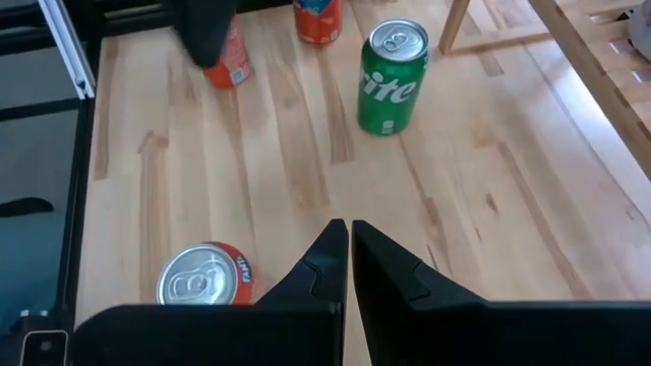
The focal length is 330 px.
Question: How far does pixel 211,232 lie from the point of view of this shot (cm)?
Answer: 35.7

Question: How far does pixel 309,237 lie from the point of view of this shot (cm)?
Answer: 35.1

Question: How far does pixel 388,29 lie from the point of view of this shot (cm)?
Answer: 30.4

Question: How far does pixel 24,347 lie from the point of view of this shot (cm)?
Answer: 27.0

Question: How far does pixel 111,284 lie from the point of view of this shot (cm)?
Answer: 33.7

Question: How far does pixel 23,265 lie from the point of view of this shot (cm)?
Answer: 34.9

